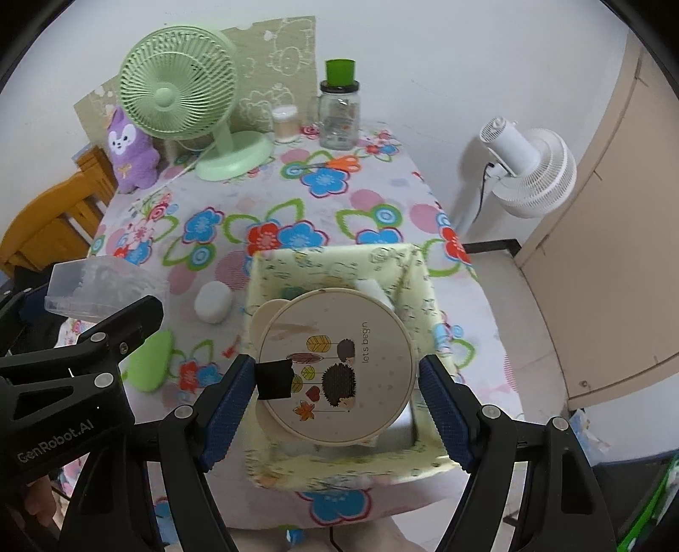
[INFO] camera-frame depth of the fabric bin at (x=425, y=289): 214 mm
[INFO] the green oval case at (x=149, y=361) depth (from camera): 266 mm
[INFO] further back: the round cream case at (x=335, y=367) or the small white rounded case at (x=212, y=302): The small white rounded case
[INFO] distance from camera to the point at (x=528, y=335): 1020 mm
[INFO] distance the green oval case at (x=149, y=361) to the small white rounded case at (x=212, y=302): 124 mm
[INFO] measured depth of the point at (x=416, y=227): 371 mm
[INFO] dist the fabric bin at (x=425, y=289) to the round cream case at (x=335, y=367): 131 mm
